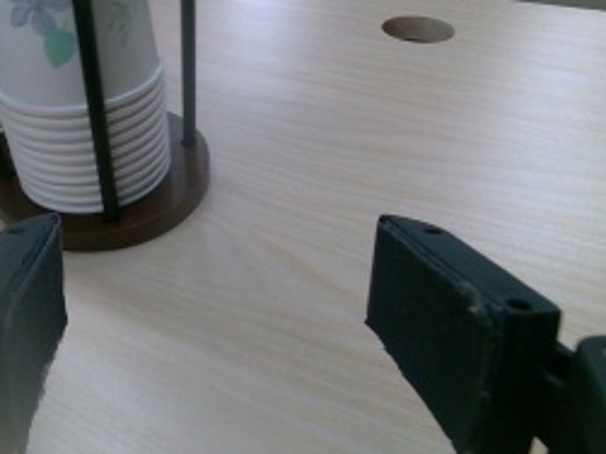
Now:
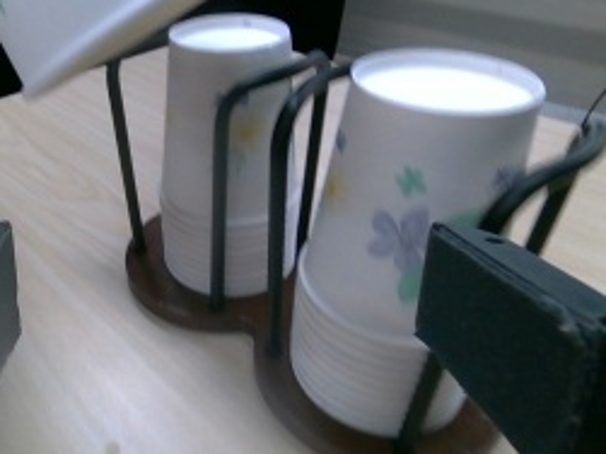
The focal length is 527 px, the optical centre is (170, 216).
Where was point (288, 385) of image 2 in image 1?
[17, 198]
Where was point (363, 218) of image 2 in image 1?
out of view
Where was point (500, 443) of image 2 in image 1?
[203, 203]
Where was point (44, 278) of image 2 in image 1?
out of view
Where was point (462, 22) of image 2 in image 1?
out of view
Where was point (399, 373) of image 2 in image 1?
[81, 142]
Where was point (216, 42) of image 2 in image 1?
out of view
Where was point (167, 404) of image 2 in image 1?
out of view
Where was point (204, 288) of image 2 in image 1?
out of view
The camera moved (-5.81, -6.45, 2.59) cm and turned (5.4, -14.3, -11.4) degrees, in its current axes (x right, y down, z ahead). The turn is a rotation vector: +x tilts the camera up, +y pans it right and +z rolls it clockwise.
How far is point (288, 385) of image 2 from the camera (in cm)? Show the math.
In image 1: (17, 198)
Lens distortion: small
Without the rotation = (17, 198) rotated by (-5.4, 14.3, 11.4) degrees = (153, 231)
Disparity in y = 231 - 385 = -154 px
Pixels from centre = 231 - 216 = 15 px
Depth = (focal length · move down - pixels from centre · move ahead) / disparity = (527 · (-6.45) - 15 · 2.59) / (-154) = (-3399.15 - 38.85) / (-154) = -3438 / (-154) = 22.3 cm
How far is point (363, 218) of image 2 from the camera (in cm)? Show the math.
In image 1: out of view, so can't triangulate
Estimated depth ≈ 16.3 cm
